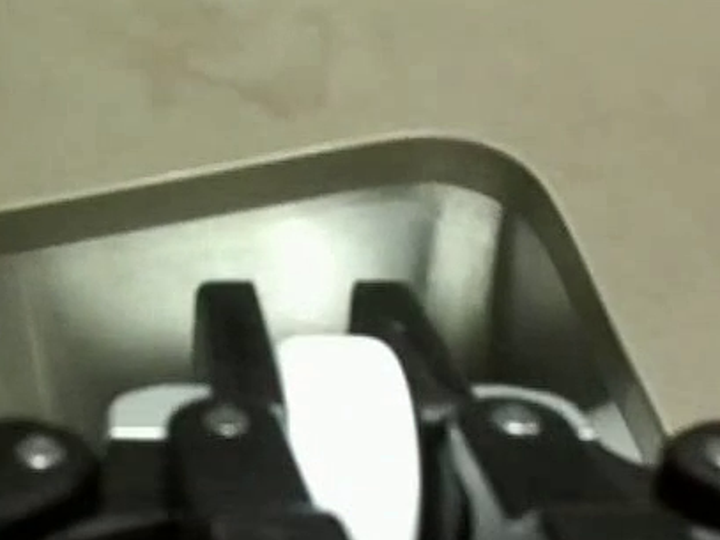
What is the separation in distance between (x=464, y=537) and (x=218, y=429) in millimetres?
26

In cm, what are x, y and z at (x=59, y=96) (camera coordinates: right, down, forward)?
(-9.6, -5.6, 40.5)

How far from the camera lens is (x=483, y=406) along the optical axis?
0.452 feet

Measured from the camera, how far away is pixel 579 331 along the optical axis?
1.208 ft

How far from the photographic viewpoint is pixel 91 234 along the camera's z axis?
14.95 inches

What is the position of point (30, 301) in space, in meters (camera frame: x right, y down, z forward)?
(-0.105, 0.010, 0.405)

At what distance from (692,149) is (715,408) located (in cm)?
8.6

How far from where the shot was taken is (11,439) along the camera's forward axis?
11.7cm

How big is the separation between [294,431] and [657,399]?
208mm

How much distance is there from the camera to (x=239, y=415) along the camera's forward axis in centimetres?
12.9

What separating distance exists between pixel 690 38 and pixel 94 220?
0.186 m

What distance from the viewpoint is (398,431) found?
0.142 m

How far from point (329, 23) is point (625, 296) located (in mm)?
135

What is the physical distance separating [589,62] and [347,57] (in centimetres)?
7.1

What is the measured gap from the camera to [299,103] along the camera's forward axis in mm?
401

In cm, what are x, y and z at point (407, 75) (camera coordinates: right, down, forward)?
(1.3, -6.0, 40.9)

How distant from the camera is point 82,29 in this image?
1.401 feet

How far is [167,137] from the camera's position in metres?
0.393
